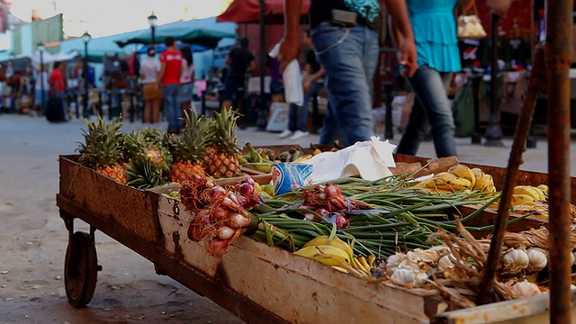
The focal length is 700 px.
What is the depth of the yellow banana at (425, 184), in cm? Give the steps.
Edges: (414, 186), (433, 182)
Physical span ≈ 8.9 cm
Apparent span = √((433 − 414)² + (186 − 182)²) = 19 px
Distance from the camera = focal length × physical span / apparent span = 700 × 8.9 / 19 = 327.9 cm
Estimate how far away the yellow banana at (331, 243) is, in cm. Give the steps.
Edges: (305, 243), (352, 254)
Physical span ≈ 14.8 cm
Apparent span = √((352 − 305)² + (254 − 243)²) = 48 px
Distance from the camera = focal length × physical span / apparent span = 700 × 14.8 / 48 = 215.8 cm
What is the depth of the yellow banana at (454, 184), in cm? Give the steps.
Edges: (435, 185), (470, 183)
Physical span ≈ 15.8 cm
Apparent span = √((470 − 435)² + (185 − 183)²) = 35 px
Distance from the camera = focal length × physical span / apparent span = 700 × 15.8 / 35 = 316.0 cm
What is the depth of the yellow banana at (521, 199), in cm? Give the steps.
Edges: (511, 203), (534, 199)
Physical span ≈ 9.7 cm
Apparent span = √((534 − 511)² + (203 − 199)²) = 23 px
Distance from the camera = focal length × physical span / apparent span = 700 × 9.7 / 23 = 295.2 cm
